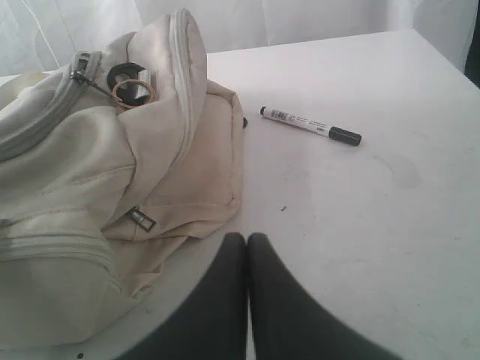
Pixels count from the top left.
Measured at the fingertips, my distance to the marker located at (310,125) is 345 millimetres.
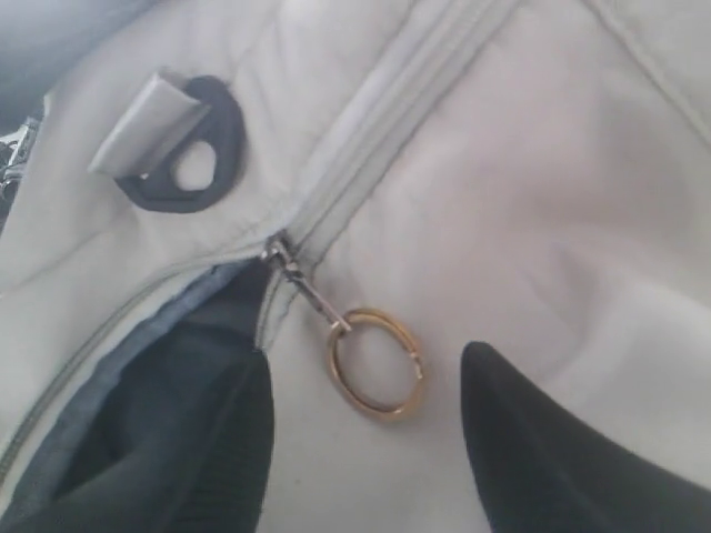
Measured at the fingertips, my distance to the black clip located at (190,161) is 87 millimetres.
